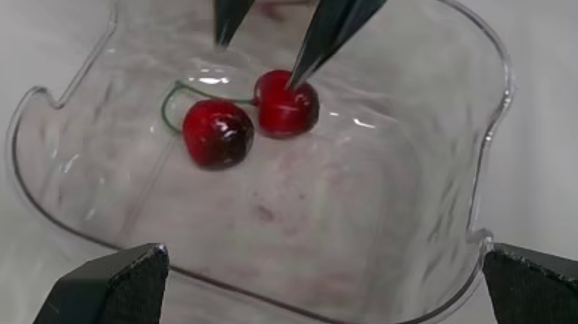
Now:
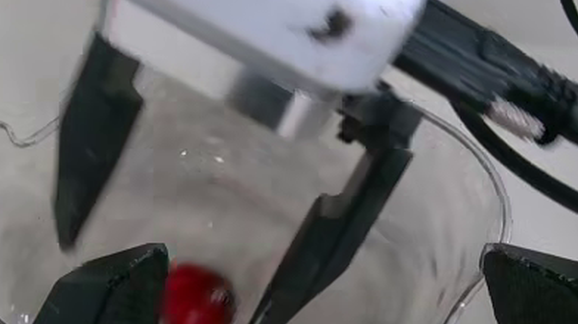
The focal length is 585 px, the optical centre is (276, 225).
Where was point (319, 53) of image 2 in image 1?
moved
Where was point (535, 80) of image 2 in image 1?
moved
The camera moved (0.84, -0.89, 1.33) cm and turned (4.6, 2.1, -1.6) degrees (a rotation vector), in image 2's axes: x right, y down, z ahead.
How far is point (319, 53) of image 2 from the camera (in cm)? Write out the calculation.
Match in image 1: it moved, so can't triangulate
Depth by eye ≈ 8.4 cm
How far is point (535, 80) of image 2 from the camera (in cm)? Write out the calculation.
Match in image 1: it moved, so can't triangulate
Depth by eye ≈ 10.9 cm
